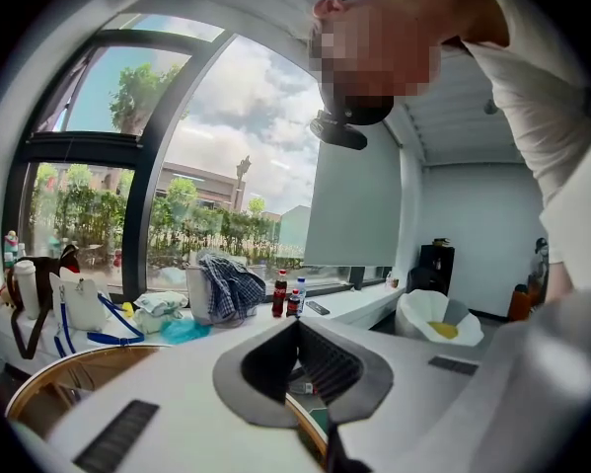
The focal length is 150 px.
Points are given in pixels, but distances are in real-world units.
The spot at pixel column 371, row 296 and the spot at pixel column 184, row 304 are 1329mm apart.
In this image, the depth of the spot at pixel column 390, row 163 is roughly 1593mm.
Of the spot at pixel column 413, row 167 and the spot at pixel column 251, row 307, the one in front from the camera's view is the spot at pixel column 251, row 307.
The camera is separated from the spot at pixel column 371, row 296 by 1163mm.
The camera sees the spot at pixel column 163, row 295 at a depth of 427mm.
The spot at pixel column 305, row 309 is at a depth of 818mm.
